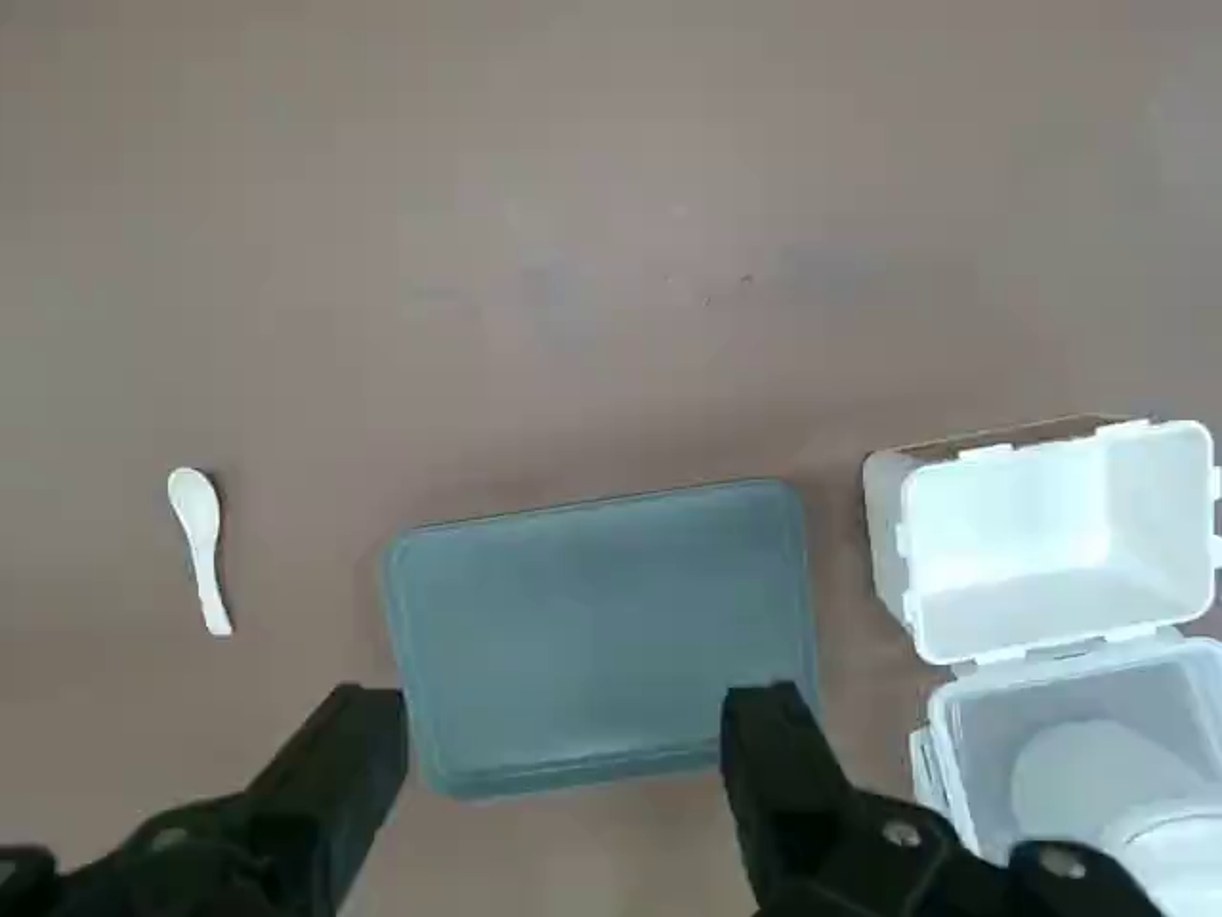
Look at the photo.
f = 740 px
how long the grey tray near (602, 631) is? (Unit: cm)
Around 35.7 centimetres

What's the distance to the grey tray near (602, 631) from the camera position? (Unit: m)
Around 0.627 metres

